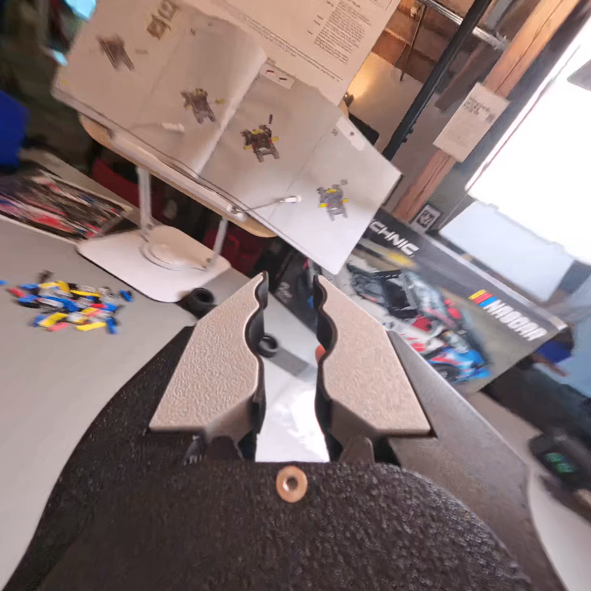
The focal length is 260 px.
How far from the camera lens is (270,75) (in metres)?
0.367

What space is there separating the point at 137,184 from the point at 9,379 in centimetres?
194.1

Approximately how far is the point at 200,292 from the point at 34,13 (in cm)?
594.8

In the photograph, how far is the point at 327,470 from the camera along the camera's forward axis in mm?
51

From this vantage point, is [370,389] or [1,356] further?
[1,356]

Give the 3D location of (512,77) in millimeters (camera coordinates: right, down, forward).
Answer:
(1535, -1542, 1910)

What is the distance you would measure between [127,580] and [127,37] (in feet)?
1.789

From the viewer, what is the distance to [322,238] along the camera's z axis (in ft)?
1.319

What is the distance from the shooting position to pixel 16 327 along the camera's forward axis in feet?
0.865

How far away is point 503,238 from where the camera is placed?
0.406 metres

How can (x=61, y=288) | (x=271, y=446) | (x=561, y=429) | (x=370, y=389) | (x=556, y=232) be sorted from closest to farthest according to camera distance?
(x=370, y=389)
(x=271, y=446)
(x=61, y=288)
(x=556, y=232)
(x=561, y=429)

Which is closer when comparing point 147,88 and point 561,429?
point 147,88

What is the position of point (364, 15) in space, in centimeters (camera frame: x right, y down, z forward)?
(10.1, -40.9, 39.5)

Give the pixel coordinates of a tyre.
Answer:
(268, 343)

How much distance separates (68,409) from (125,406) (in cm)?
24.2

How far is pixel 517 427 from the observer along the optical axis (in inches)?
20.27

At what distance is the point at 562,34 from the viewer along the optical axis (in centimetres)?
229.7

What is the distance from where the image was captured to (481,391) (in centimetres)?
58.2
